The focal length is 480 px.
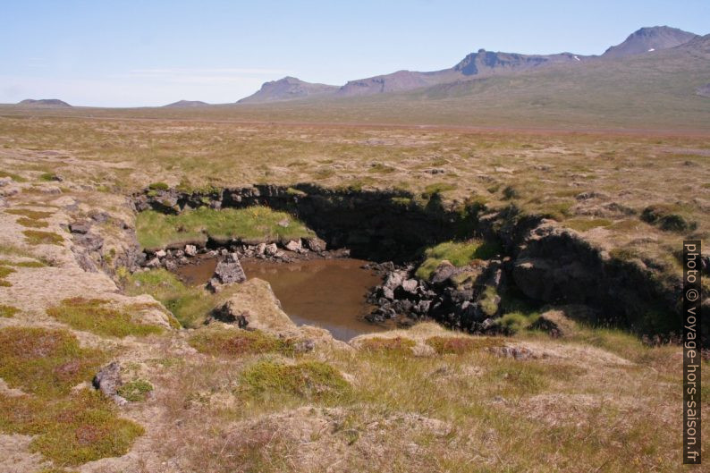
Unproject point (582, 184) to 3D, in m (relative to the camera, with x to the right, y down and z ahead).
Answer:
(20.19, -4.60, 42.16)

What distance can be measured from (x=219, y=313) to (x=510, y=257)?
65.4 ft

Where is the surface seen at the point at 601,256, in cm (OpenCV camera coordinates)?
(1373, 110, 2648)

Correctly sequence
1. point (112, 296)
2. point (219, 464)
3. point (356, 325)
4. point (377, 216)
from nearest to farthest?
point (219, 464), point (112, 296), point (356, 325), point (377, 216)

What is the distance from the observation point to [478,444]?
1036 centimetres

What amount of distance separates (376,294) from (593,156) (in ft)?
148

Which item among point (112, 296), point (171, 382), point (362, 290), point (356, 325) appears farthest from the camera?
point (362, 290)

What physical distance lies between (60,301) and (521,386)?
1702cm

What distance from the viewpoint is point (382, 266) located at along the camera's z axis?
43406 millimetres

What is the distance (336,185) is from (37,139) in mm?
53690

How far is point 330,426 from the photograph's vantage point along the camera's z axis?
1060 centimetres

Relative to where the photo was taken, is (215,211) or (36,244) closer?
(36,244)

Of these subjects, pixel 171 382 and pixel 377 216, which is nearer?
pixel 171 382

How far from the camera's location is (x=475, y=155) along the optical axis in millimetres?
66500

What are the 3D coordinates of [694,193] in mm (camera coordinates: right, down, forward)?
(24034, -3040, 33656)

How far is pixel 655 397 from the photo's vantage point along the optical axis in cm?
1467

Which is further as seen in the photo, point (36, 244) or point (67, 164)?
point (67, 164)

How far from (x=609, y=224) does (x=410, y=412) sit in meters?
24.4

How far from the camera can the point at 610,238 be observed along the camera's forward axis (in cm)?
2794

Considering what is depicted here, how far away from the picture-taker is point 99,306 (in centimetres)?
1817

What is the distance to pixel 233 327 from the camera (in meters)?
19.6

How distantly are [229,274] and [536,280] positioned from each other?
19.6m

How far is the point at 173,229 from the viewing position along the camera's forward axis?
45.3 metres
